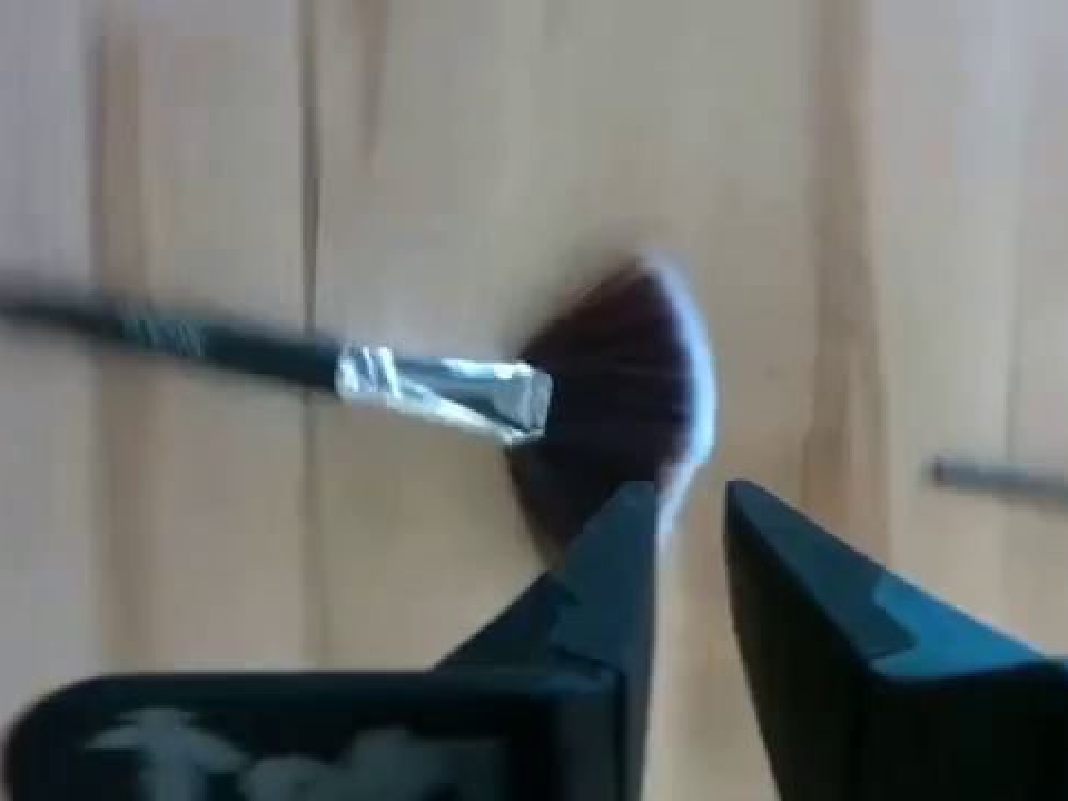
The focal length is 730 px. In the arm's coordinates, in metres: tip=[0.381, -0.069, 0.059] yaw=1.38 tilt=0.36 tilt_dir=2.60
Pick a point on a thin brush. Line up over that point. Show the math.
Thin brush: at (619, 348)
Going straight down, the gripper lands at: (639, 466)
Offset right in the image ≈ -0.005 m
Offset up in the image ≈ 0.029 m
Image right, in the arm's axes = (cos(yaw), sin(yaw)) = (cos(1.38), sin(1.38)) = (0.190, 0.982)
Image up, in the arm's axes = (-sin(yaw), cos(yaw)) = (-0.982, 0.190)
Move = offset right * image right + offset up * image up = -0.005 * (0.190, 0.982) + 0.029 * (-0.982, 0.190) = (-0.029, 0.001) m
New position = tip + move = (0.381, -0.069) + (-0.029, 0.001) = (0.352, -0.068) m
Length of the move = sqrt((-0.029)^2 + 0.001^2) = 0.029 m
Lined up before moving (within 0.02 m)? 0.029 >= 0.02, so no
